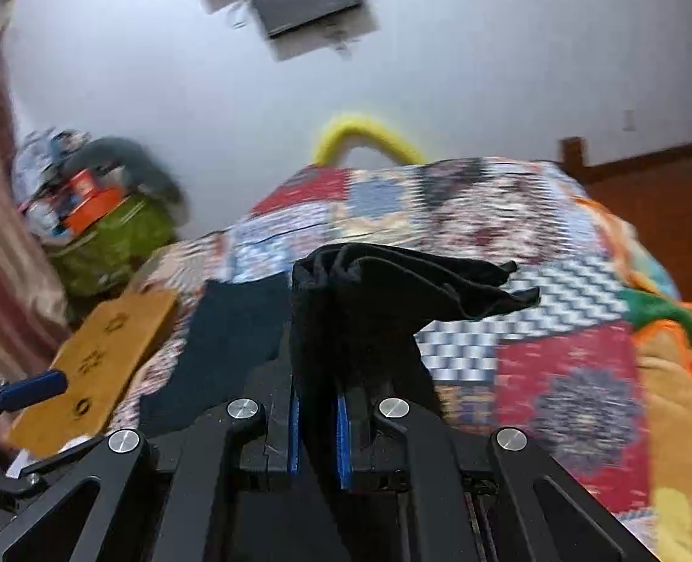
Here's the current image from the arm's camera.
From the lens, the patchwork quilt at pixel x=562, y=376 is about 35 centimetres away.
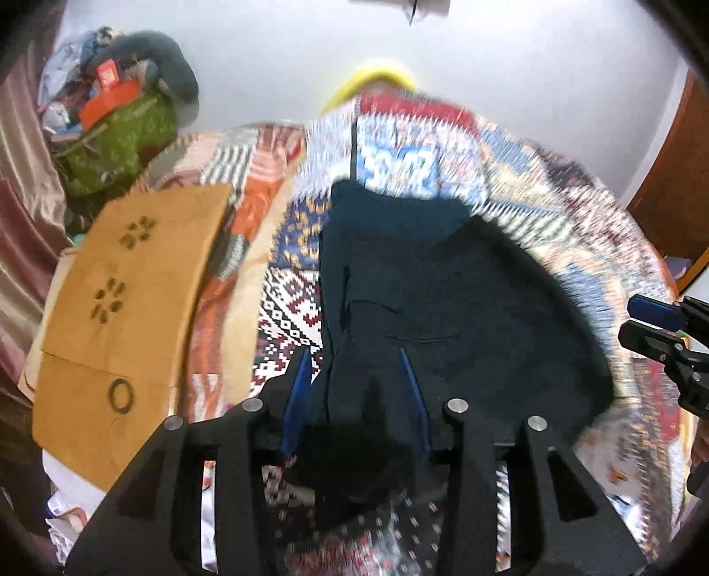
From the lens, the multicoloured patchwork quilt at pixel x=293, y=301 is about 29 centimetres away.
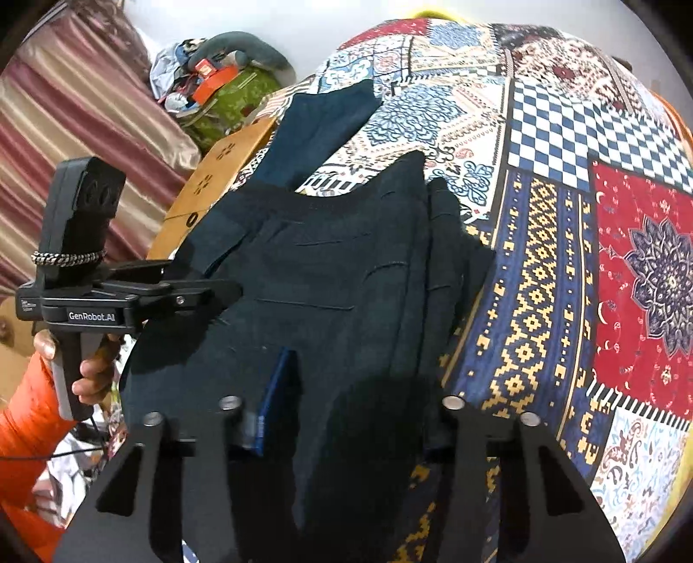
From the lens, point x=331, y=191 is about 22 centimetres away.
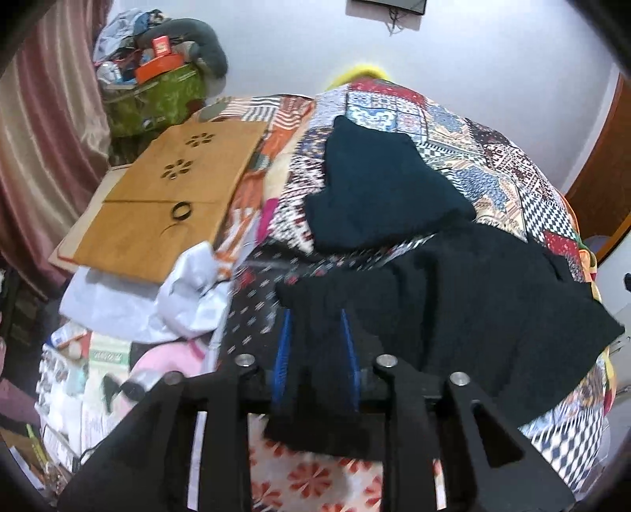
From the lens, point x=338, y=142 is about 44 centimetres away.
